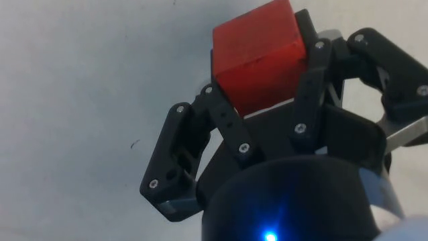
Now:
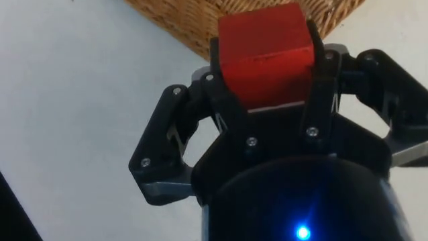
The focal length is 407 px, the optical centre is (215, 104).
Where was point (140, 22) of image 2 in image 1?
out of view
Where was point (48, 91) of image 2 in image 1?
out of view
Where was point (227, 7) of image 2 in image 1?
out of view
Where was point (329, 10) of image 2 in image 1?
out of view
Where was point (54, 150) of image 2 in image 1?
out of view
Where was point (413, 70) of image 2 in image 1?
out of view
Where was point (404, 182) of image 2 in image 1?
out of view
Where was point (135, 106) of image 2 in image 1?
out of view
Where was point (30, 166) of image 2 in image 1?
out of view
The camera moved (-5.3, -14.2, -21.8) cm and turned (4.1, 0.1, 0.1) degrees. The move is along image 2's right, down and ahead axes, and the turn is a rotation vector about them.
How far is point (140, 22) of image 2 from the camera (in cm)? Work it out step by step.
Match in image 1: out of view, so can't triangulate
Estimated depth ~ 42.6 cm
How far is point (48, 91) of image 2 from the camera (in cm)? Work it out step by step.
Match in image 1: out of view, so can't triangulate
Estimated depth ~ 47.4 cm
